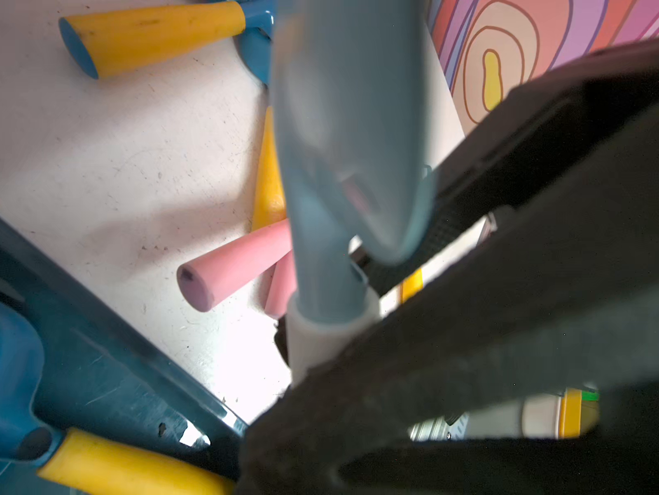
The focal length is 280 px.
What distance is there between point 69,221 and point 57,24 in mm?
95

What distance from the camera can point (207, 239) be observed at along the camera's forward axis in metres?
0.186

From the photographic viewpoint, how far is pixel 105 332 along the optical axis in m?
0.148

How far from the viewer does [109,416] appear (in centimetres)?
15.0

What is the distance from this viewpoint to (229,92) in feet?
0.654

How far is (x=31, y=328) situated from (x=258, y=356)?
123 mm

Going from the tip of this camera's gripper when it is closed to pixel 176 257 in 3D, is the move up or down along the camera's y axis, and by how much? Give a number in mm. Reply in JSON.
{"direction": "up", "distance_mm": 44}

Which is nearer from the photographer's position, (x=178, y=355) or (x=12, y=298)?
(x=12, y=298)

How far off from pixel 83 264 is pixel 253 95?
15.2cm

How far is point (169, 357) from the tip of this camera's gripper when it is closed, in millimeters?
125

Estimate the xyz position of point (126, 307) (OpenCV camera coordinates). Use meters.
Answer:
(-0.114, 0.031, 0.157)

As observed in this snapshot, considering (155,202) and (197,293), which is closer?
(197,293)

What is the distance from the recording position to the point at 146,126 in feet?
0.543

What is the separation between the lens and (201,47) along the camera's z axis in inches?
6.89

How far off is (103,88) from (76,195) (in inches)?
2.30

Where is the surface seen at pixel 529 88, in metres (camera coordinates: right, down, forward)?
(0.046, -0.035, 0.063)

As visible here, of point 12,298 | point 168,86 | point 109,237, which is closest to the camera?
point 12,298

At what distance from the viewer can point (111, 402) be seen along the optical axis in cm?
15.1

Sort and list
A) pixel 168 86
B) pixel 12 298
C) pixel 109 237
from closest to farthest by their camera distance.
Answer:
pixel 12 298 → pixel 109 237 → pixel 168 86

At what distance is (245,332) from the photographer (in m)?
0.203

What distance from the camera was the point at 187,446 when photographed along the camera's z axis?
0.175 m

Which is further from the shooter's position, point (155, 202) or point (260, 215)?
point (260, 215)

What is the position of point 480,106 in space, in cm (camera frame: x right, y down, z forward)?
(27.4, -23.8, 49.3)

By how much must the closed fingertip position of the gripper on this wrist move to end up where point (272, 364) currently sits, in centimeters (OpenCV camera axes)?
(-4.5, 3.6, 12.0)

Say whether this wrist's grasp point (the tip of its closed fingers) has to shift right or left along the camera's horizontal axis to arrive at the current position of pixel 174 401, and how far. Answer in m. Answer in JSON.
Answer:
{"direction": "left", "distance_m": 0.095}

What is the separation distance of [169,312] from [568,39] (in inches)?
22.61
